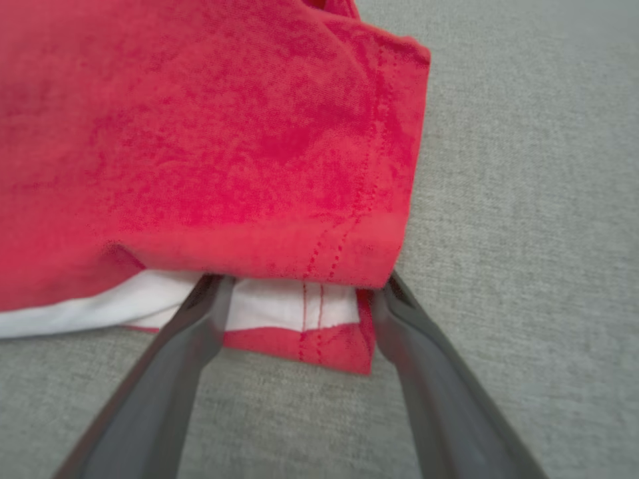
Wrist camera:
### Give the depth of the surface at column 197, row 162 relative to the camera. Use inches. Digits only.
4.5

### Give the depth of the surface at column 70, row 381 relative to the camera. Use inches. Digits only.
3.4

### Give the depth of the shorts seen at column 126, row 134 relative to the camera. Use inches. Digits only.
4.4

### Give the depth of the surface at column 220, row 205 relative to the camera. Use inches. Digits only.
4.4

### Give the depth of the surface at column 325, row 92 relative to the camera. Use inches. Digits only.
4.6

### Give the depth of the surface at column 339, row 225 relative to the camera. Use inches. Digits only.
4.0

